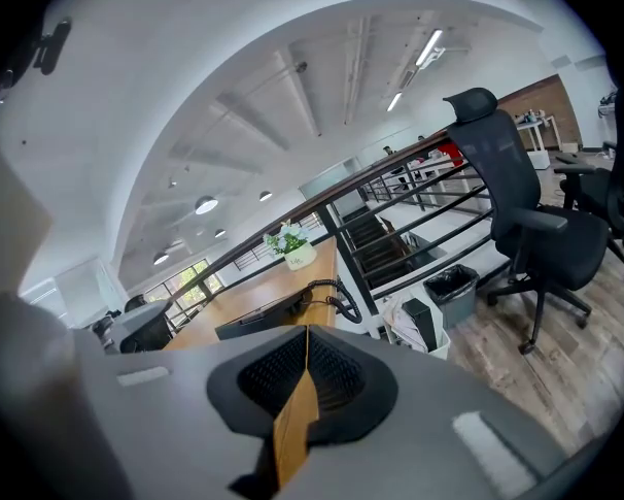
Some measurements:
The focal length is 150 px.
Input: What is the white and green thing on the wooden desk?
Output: It is a potted plant with pale flowers.
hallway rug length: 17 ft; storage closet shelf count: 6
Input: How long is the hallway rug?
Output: The hallway rug is 17 ft long.
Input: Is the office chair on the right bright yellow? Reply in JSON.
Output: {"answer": "no"}
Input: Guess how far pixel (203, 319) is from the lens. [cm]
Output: Around 68.2 cm.
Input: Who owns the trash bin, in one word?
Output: Unknown
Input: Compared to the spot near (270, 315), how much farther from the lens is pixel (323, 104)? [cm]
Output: Around 330.1 cm.
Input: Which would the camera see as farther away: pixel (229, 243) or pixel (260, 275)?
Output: Pixel (229, 243).
